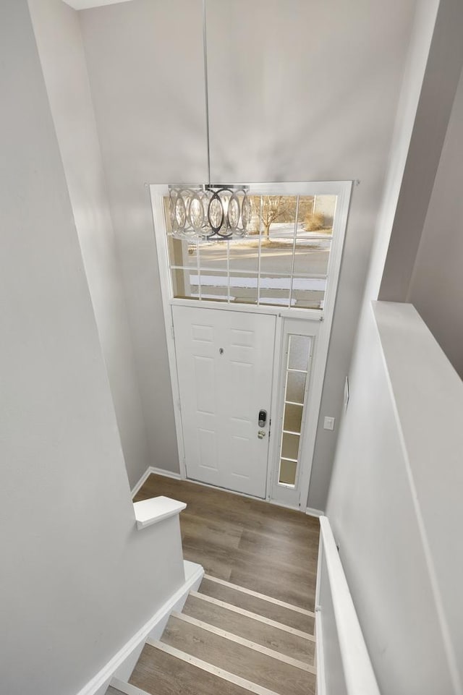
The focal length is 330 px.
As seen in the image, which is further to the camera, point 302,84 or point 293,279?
point 293,279

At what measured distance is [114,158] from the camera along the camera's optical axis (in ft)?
9.05

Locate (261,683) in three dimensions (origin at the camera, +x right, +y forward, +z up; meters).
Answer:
(0.17, 1.92, -1.96)

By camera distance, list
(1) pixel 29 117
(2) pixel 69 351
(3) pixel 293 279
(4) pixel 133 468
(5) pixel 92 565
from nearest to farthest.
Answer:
(1) pixel 29 117 < (2) pixel 69 351 < (5) pixel 92 565 < (3) pixel 293 279 < (4) pixel 133 468

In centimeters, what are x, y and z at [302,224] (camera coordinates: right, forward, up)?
(56, 263, 98)

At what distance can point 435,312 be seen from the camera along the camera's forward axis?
206 cm

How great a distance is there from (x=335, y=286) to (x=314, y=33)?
161 cm

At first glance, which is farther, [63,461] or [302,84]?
[302,84]

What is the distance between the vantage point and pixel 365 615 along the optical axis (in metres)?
1.02

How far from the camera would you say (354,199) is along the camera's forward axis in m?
2.35

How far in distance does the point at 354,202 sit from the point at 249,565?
3.28 m

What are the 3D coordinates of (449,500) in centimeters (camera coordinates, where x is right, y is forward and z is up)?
(41, 62, -29)

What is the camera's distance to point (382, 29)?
1945 millimetres

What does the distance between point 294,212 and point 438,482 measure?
92.8 inches

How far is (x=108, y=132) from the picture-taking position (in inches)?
106

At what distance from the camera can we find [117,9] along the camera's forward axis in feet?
7.45

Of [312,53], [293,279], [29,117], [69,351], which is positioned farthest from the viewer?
[293,279]

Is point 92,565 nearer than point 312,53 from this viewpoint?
Yes

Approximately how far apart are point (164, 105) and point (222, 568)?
13.0 ft

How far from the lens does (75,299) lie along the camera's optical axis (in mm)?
999

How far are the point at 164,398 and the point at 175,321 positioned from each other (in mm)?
939

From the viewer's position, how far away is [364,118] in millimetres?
2162

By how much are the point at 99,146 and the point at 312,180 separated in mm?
1771
